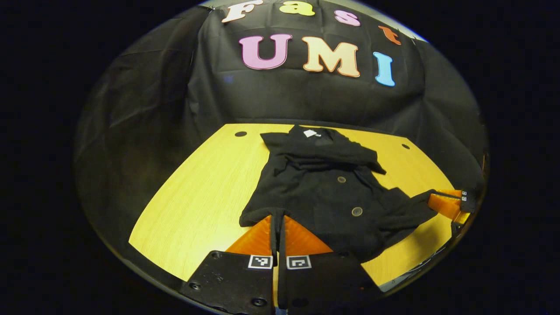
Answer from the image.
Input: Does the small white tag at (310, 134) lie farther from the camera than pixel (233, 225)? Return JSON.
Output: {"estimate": true}
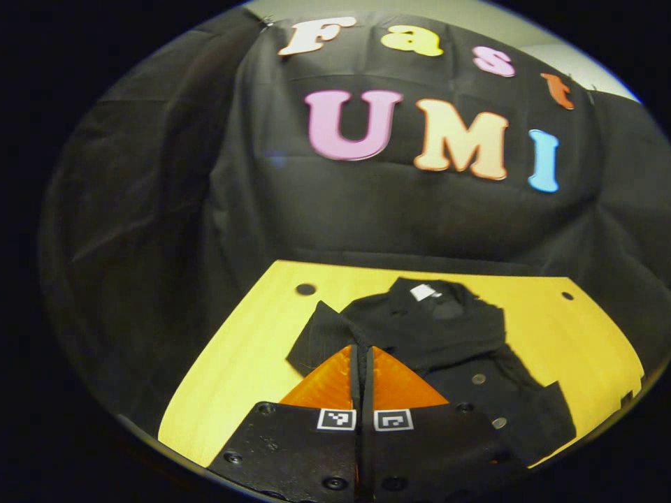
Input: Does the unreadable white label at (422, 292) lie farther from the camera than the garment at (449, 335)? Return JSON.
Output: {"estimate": true}
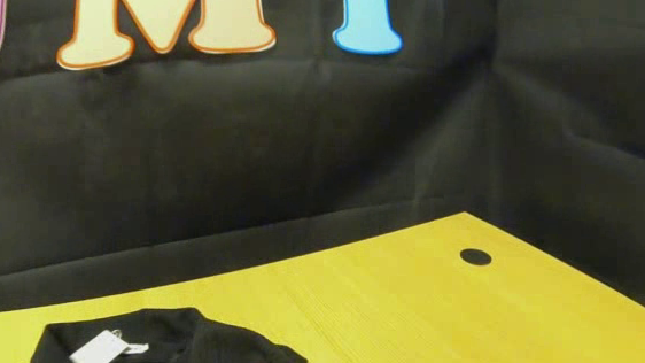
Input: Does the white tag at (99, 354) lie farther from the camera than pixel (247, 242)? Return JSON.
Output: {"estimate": false}
